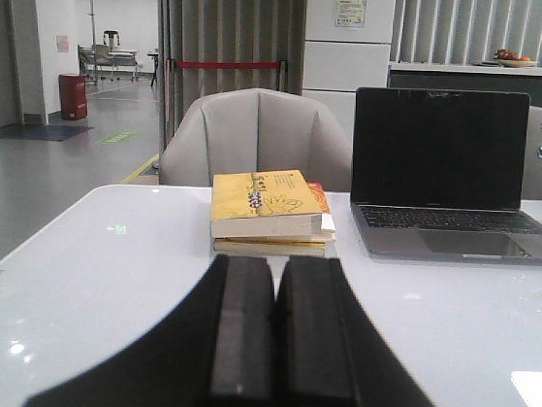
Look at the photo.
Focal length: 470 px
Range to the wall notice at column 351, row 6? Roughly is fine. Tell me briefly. About 296 centimeters from the camera.
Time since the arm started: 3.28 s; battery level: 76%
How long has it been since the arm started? 3.28 s
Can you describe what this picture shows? A white table holds a small stack of books and an open laptop with a dark screen, with a pale chair behind them and dark gripper fingers in the foreground.
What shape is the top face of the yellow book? It is roughly rectangular.
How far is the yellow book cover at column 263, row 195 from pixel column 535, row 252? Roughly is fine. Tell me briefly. Best guess: 39 centimeters.
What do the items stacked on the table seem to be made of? They seem to be made of paper.
